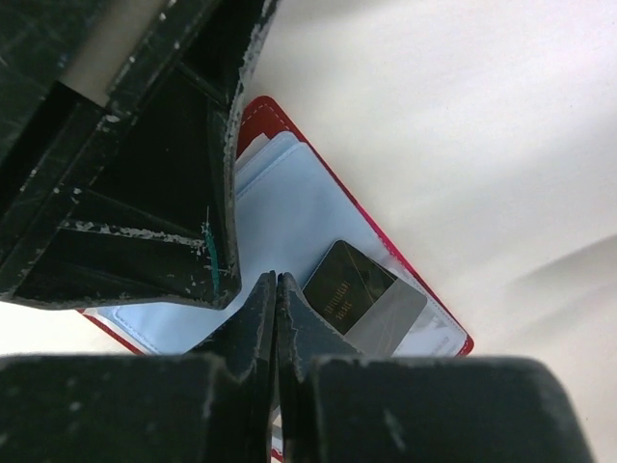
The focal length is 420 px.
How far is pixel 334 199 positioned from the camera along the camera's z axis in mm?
162

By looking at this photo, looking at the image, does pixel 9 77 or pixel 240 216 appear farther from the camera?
pixel 240 216

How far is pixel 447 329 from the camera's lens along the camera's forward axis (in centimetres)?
19.5

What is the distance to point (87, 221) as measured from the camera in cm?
9.2

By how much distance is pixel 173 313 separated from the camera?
15.5 cm

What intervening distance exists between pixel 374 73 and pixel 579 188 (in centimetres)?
12.5

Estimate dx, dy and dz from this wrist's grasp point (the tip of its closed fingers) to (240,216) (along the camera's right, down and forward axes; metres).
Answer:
(-0.013, -0.023, 0.003)

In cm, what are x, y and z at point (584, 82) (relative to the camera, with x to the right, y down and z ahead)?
(12.7, -6.9, 20.0)

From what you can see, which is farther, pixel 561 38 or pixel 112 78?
pixel 561 38

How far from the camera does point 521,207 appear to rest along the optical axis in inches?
8.04

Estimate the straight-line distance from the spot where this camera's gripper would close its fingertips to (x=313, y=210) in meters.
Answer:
0.031

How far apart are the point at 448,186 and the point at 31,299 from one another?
16.3 centimetres

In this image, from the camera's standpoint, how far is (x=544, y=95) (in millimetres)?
194

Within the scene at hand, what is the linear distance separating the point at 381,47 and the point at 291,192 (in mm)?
67

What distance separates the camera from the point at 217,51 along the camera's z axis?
8.0 centimetres

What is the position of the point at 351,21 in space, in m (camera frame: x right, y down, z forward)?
(0.016, -0.079, 0.157)

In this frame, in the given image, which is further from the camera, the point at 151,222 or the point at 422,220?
the point at 422,220

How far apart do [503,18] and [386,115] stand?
0.215ft

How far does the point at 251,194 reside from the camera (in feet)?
0.497

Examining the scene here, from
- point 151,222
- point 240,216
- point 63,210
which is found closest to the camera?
point 63,210

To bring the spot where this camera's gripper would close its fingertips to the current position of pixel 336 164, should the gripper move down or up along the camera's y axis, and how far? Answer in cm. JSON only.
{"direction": "up", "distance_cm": 4.4}

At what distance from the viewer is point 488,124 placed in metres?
0.188

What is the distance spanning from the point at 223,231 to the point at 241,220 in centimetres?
3.1

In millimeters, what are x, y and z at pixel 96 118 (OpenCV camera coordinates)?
(-34, -18, 65)

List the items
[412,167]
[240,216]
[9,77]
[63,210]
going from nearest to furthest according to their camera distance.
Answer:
[9,77]
[63,210]
[240,216]
[412,167]

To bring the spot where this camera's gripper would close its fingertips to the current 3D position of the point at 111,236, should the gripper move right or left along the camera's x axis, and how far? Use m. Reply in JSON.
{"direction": "left", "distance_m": 0.038}

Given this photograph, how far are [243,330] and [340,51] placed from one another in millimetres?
115
